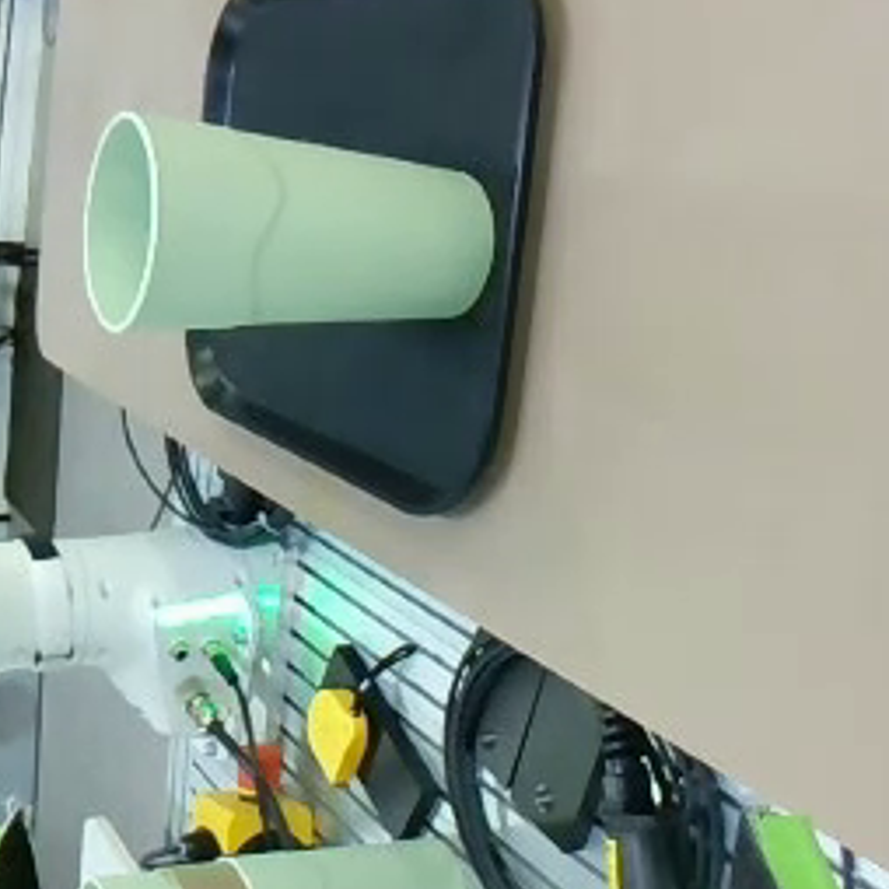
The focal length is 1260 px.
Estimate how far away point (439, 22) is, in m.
0.56
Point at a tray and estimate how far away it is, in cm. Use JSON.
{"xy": [400, 47], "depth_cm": 59.2}
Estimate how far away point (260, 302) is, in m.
0.49
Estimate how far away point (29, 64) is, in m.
4.20
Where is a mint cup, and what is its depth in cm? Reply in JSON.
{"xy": [222, 229], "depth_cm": 45.9}
